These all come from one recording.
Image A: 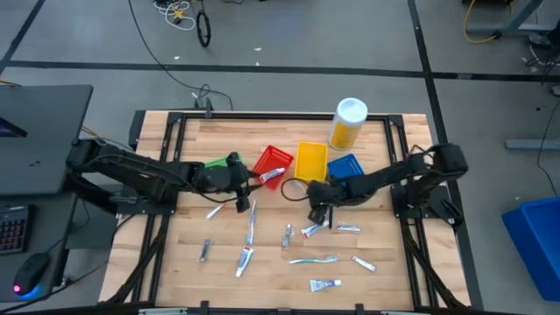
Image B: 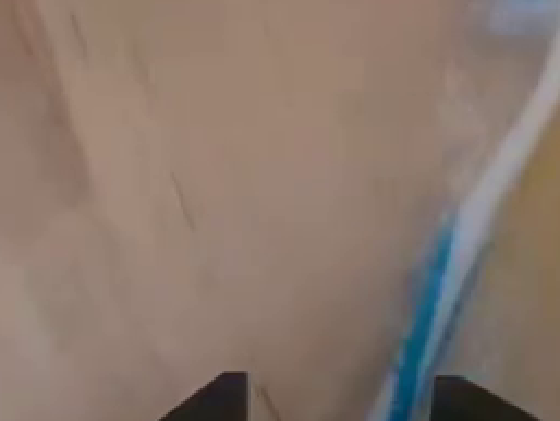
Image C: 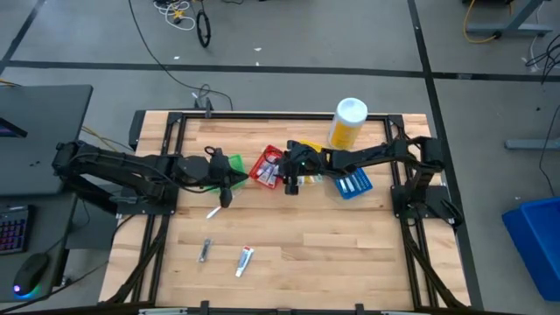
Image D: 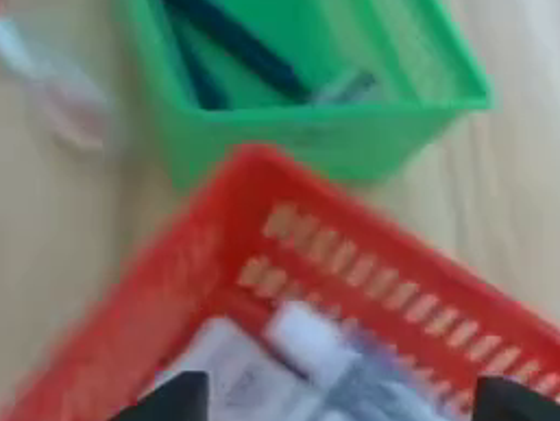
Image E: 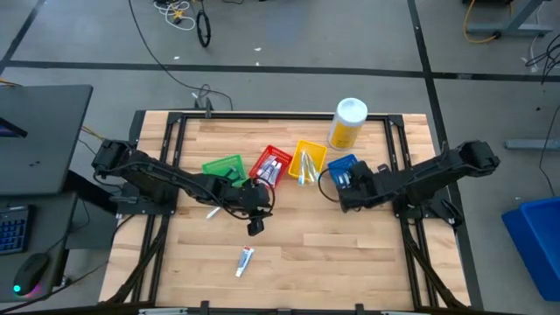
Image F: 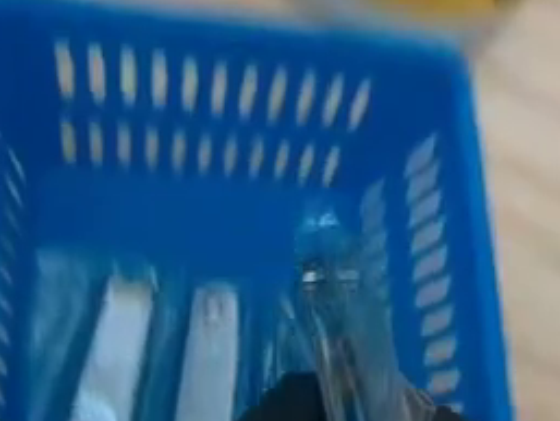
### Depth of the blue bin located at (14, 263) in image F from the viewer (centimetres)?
~16.8 cm.

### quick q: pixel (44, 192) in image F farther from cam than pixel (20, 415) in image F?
Yes.

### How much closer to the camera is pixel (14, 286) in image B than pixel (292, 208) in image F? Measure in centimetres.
7.8 cm.

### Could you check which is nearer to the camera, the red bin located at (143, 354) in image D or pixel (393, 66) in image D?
The red bin located at (143, 354) in image D.

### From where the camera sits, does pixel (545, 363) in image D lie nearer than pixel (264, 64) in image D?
Yes.

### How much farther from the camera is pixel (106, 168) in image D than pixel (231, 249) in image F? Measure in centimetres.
5.5 cm.

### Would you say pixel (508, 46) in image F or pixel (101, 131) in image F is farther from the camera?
Pixel (508, 46) in image F.

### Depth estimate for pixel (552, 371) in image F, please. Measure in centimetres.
~20.7 cm.

